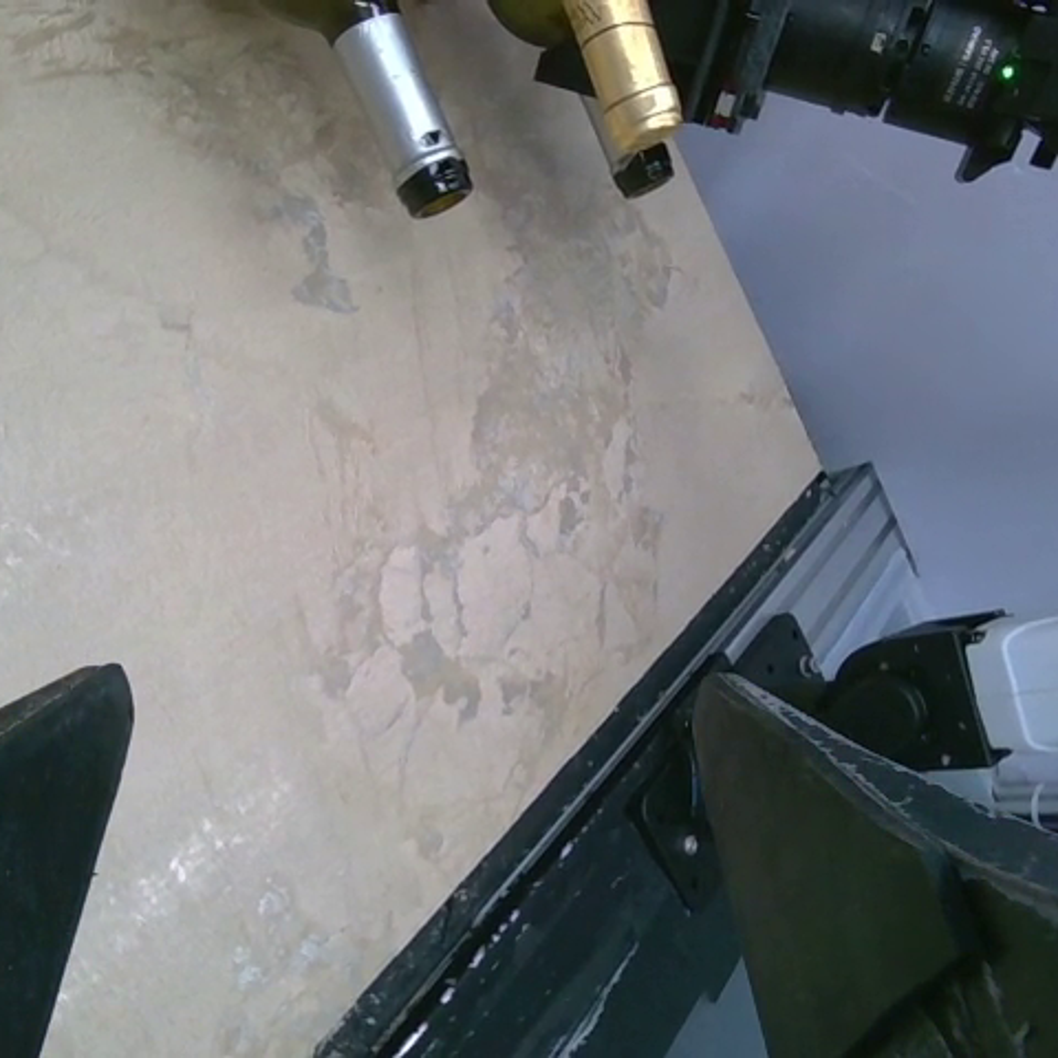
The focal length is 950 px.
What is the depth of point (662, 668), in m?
0.522
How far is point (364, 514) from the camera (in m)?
0.409
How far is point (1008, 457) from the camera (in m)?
0.667
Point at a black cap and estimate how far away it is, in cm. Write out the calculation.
Location: (435, 188)
Opposite edges: (406, 206), (469, 168)
Size in the image = √((469 − 406)² + (206 − 168)²) = 74 px
Real size ≈ 2.7 cm
Distance = focal length × real size / size in the image = 950 × 2.7 / 74 = 34.7 cm
